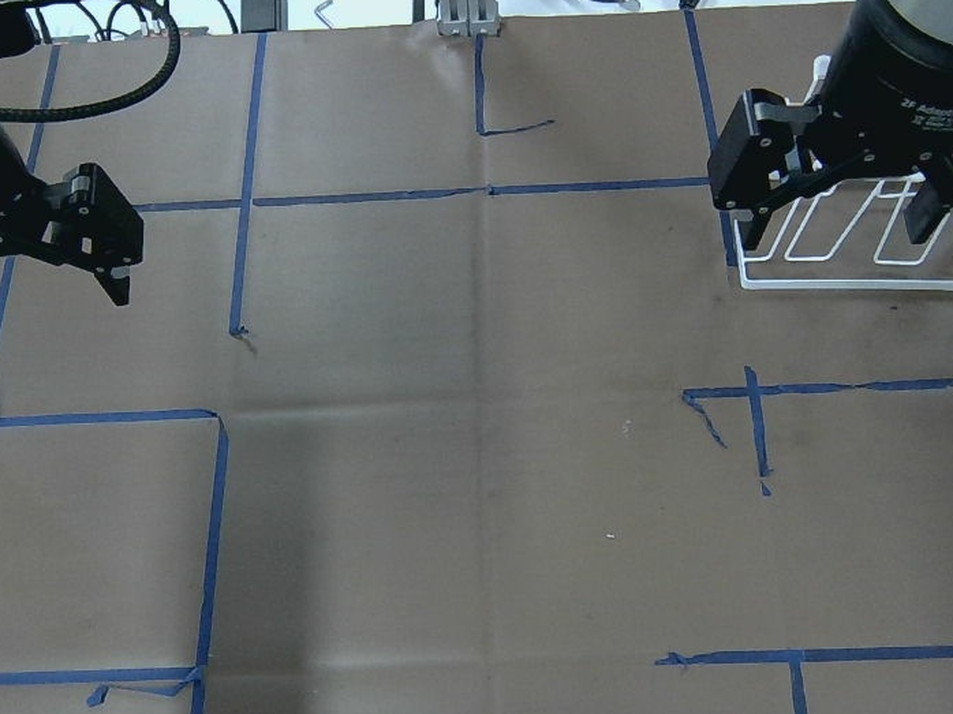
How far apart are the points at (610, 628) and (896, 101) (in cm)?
51.1
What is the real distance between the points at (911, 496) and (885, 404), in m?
0.088
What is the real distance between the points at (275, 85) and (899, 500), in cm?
76.5
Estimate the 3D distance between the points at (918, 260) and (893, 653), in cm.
37.8
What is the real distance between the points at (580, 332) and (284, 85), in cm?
44.5
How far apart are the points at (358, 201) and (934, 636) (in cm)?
66.9
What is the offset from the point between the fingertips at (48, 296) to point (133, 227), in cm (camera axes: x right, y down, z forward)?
6.8, -3.4, -4.5
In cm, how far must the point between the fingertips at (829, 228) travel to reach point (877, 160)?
9.1
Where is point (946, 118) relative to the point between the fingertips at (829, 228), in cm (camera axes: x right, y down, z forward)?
-0.6, -1.7, -14.1
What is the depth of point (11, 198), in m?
0.476
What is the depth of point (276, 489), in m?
0.861
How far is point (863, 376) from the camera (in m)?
0.874
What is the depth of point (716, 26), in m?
1.053
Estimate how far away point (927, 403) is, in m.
0.861
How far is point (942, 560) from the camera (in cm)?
80.1
